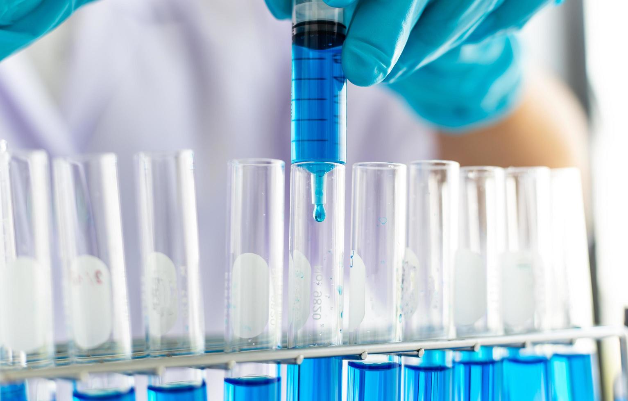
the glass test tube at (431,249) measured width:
1.5 cm.
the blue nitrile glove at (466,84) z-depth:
41.3 cm.
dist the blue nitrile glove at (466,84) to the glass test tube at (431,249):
17.4 cm.
